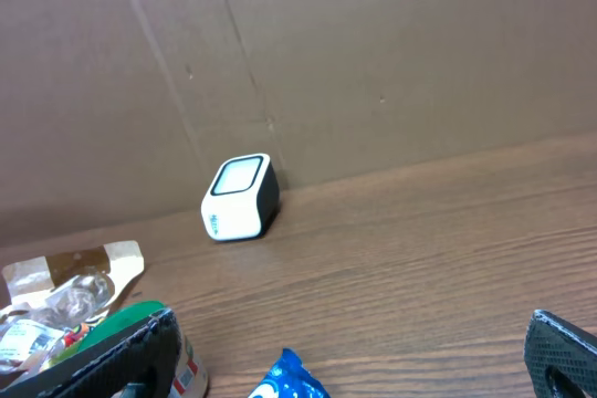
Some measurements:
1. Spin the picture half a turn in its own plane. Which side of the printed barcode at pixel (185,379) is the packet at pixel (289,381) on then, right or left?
left
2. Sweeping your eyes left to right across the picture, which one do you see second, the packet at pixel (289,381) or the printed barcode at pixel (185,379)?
the packet
